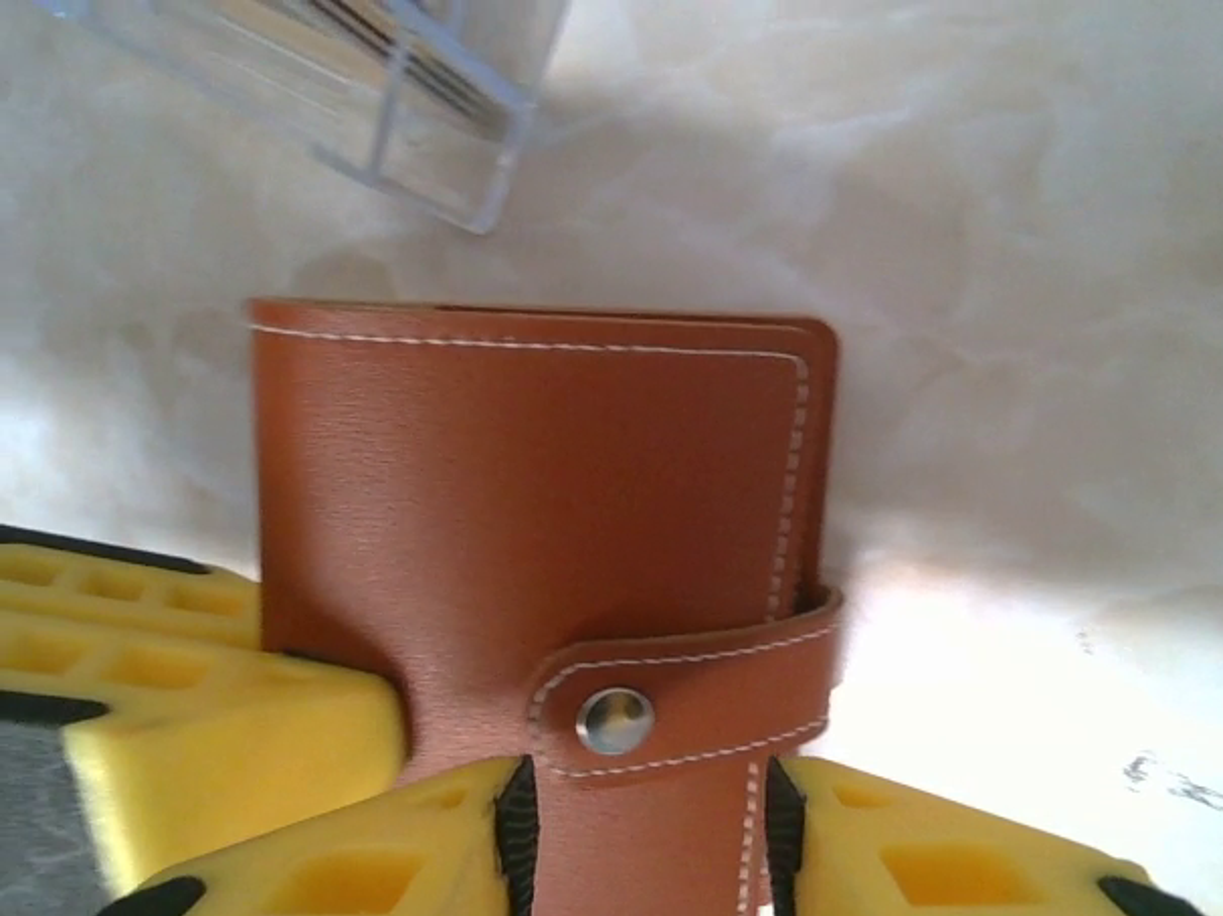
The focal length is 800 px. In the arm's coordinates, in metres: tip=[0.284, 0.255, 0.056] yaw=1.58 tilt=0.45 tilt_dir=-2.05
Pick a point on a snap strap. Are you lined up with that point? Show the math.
Snap strap: at (688, 698)
Spot straight below the gripper: (708, 714)
Offset right in the picture ≈ -0.003 m
Offset up in the picture ≈ 0.002 m
Picture right, in the arm's axes = (cos(yaw), sin(yaw)) = (cos(1.58), sin(1.58)) = (-0.009, 1.000)
Picture up, in the arm's axes = (-sin(yaw), cos(yaw)) = (-1.000, -0.009)
Move = offset right · picture right + offset up · picture up = -0.003 · (-0.009, 1.000) + 0.002 · (-1.000, -0.009) = (-0.002, -0.003) m
Target = tip + move = (0.284, 0.255) + (-0.002, -0.003) = (0.282, 0.252) m
Distance to move = √((-0.002)² + (-0.003)²) = 0.004 m
Lined up (within 0.02 m)? 0.004 < 0.02, so yes
